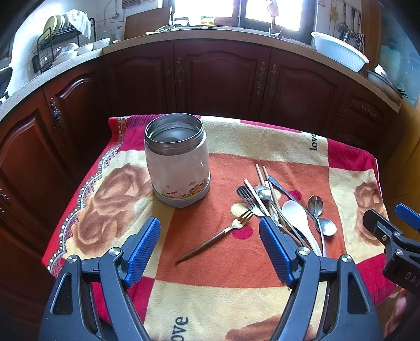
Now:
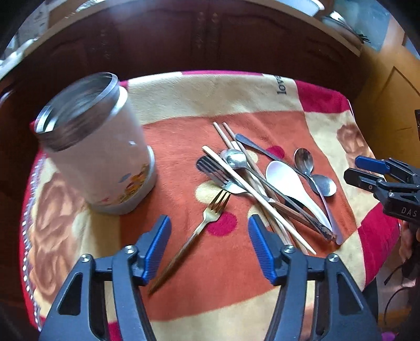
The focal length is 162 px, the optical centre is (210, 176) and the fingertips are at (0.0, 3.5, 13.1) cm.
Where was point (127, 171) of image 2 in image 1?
[195, 180]
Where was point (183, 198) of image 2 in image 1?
[222, 209]
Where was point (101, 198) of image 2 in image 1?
[171, 191]
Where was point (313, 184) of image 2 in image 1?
[317, 224]
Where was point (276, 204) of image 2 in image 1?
[283, 229]
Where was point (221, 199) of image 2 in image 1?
[246, 216]
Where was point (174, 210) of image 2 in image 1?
[214, 214]
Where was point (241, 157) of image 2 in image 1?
[268, 192]
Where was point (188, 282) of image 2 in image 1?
[207, 262]
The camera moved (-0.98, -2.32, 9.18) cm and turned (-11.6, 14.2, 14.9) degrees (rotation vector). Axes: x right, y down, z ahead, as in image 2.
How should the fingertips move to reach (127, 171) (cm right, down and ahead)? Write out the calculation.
In image 1: (195, 180)
Lens distortion: too large to triangulate
Depth ≈ 13.1 cm
Right of the camera ≈ -7.3 cm
Down from the camera ≈ -0.5 cm
Offset = (right, down, depth) − fingertips = (-7.3, -0.5, 13.1) − (0.0, 3.5, 13.1) = (-7.3, -4.0, 0.0) cm
Is that point where the fingertips would close? no
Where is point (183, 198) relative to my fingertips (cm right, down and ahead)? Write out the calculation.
In image 1: (222, 209)
Lens distortion: small
Without the rotation = (222, 209) rotated by (11.6, -14.2, -14.9) degrees = (186, 177)
Parallax in y = 177 − 198 = -21 px
Pixels from centre = 177 − 176 = 1 px
Depth = (focal length × move down − pixels from centre × move ahead) / parallax = (162 × (-2.32) − 1 × 9.18) / (-21) = (-375.84 − 9.18) / (-21) = -385.02 / (-21) = 18.3 cm
Right of the camera = (x − centre x) × depth / focal length = (183 − 210) × 18.3 / 162 = -3.1 cm
Down from the camera = (y − centre y) × depth / focal length = (198 − 176) × 18.3 / 162 = 2.5 cm
Offset = (right, down, depth) − fingertips = (-3.1, 2.5, 18.3) − (0.0, 3.5, 13.1) = (-3.1, -1.0, 5.2) cm
Is that point where the fingertips would close? no
